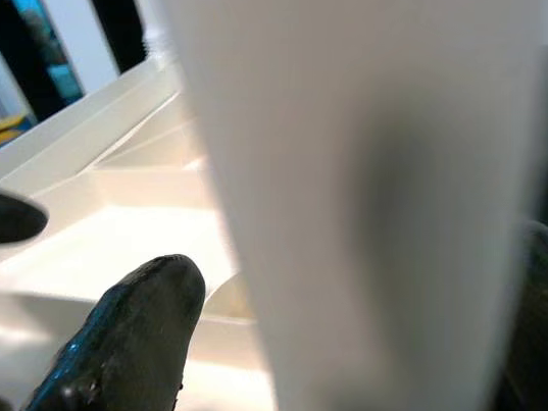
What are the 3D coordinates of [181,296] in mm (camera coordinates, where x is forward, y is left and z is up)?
(88, 20, -19)

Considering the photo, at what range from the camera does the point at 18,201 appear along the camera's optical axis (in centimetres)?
17.4

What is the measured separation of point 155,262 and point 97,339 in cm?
2.4

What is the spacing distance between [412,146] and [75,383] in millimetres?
56

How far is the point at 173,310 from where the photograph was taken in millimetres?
83

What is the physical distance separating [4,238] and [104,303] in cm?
13.1

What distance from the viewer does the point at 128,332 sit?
67 mm

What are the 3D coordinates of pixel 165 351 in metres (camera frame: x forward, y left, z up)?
(0.078, 0.020, -0.028)

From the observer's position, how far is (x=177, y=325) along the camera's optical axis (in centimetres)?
8.4

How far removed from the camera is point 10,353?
0.648 ft

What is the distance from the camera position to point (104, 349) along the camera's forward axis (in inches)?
2.47

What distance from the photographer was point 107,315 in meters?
0.068

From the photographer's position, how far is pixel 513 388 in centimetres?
7.0

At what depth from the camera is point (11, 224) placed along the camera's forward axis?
0.171 meters

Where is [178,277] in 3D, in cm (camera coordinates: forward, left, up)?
(8.8, 2.0, -1.5)
